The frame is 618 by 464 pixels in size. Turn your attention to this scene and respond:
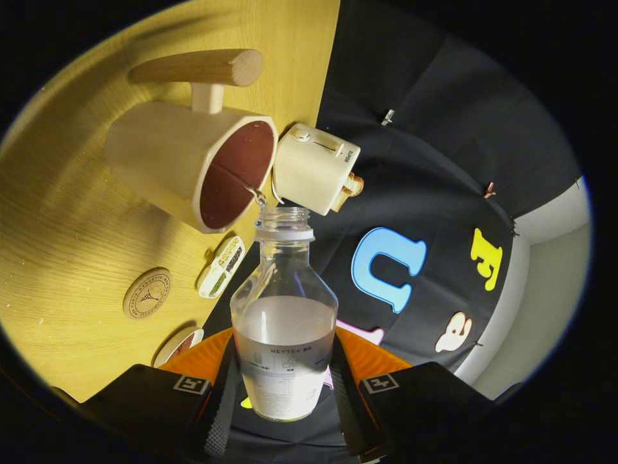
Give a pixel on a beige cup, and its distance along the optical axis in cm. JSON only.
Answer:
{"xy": [179, 161], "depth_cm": 6.2}

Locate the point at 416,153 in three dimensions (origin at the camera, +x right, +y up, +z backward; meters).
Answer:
(0.564, 0.465, -0.925)

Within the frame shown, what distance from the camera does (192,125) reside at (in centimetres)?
6.3

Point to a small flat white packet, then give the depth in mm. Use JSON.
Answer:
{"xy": [222, 266], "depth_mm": 389}

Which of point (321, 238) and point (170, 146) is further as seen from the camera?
point (321, 238)

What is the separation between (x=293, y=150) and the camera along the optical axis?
383 millimetres

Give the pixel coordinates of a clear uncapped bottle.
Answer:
(284, 309)

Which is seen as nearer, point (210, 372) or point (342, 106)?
point (210, 372)

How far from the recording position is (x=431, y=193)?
2.905 feet

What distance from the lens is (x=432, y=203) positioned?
0.871 meters

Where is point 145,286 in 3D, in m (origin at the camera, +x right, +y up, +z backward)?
(-0.189, -0.071, -0.183)

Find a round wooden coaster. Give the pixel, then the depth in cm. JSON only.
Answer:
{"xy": [147, 294], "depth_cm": 19.0}

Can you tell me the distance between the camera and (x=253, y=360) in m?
0.091

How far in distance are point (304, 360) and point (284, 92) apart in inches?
16.19

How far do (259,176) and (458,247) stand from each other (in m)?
1.040

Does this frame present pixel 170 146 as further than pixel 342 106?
No

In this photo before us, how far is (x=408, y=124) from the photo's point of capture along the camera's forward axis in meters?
0.860

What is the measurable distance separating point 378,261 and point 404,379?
72.7cm

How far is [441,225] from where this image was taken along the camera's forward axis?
0.847 m

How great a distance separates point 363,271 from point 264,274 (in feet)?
2.243

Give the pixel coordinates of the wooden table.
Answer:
(64, 245)

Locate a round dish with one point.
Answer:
(179, 345)

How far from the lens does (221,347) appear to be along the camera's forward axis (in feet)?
0.327
